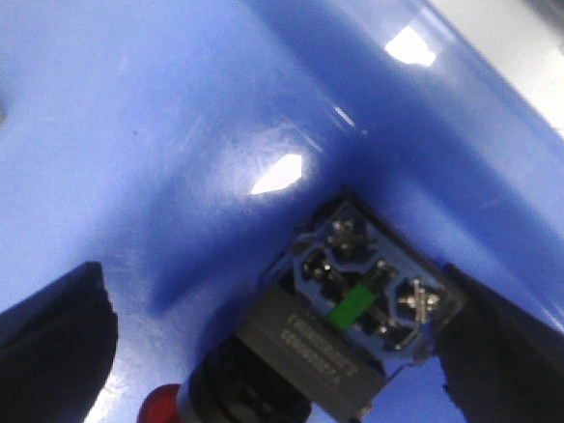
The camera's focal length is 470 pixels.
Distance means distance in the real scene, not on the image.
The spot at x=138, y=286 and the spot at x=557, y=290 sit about 110 mm from each other.
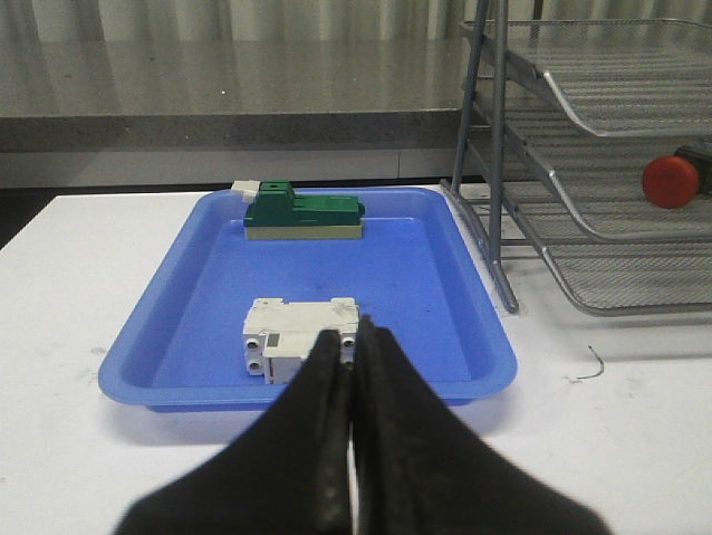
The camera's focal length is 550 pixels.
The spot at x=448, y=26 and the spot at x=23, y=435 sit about 1167 mm from each other.
